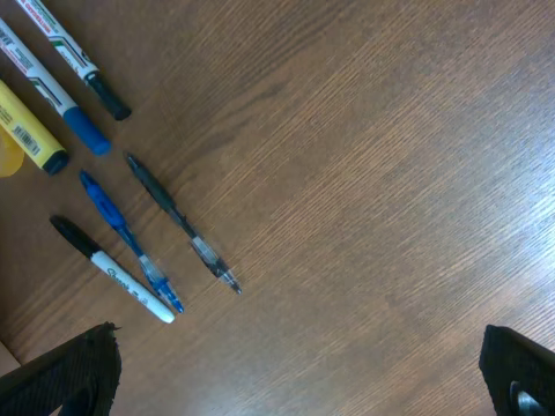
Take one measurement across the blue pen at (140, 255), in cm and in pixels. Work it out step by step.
True size: about 14.5 cm
Edges: (81, 171), (180, 312)
Size in pixels = sqrt((180 - 81)^2 + (312 - 171)^2) = 172 px
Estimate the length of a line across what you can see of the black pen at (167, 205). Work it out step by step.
True size: about 14.6 cm
Edges: (126, 155), (239, 293)
Size in pixels = sqrt((239 - 126)^2 + (293 - 155)^2) = 178 px
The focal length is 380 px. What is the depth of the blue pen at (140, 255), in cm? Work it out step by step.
Depth = focal length * true size / size in pixels = 380 * 14.5 / 172 = 32.0 cm
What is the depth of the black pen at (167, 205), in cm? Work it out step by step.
Depth = focal length * true size / size in pixels = 380 * 14.6 / 178 = 31.2 cm
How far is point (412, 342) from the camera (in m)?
0.294
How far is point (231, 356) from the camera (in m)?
0.325
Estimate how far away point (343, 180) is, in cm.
28.1
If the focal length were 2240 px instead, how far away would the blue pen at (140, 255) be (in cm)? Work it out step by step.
Depth = focal length * true size / size in pixels = 2240 * 14.5 / 172 = 188.8 cm
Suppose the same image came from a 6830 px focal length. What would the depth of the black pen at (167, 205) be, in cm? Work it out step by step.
Depth = focal length * true size / size in pixels = 6830 * 14.6 / 178 = 560.2 cm
